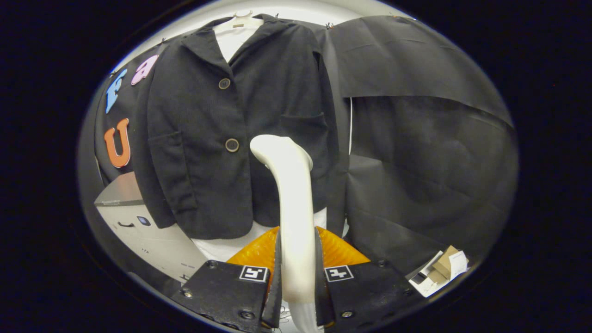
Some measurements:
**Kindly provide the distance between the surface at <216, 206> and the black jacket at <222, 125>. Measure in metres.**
0.164 m

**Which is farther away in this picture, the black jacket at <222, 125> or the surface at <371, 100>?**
The surface at <371, 100>

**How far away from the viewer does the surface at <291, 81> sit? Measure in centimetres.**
23.3 cm

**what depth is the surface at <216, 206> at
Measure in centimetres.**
23.1 cm

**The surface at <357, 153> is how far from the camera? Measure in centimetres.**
81.8 cm

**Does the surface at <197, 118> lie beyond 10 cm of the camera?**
Yep

